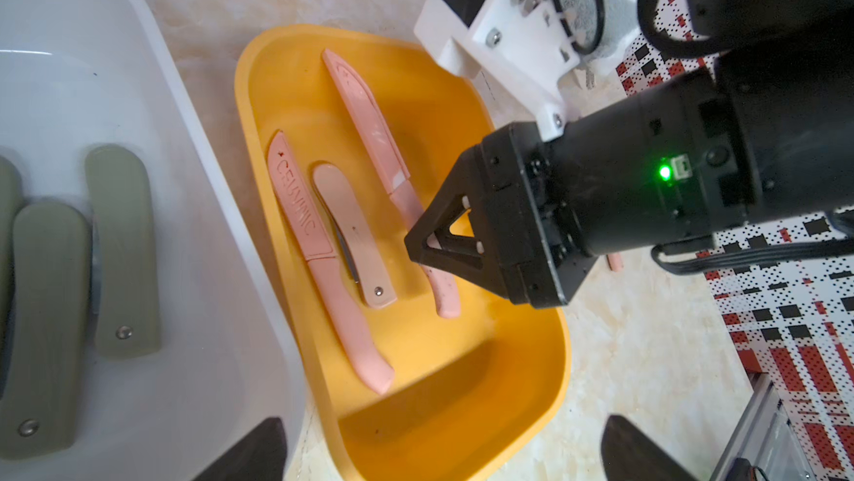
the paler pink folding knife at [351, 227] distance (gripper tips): 157 mm
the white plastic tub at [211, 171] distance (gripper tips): 132 mm
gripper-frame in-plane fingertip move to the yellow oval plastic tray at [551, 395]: 70 mm to the right; 82 mm down
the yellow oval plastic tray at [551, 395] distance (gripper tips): 136 mm
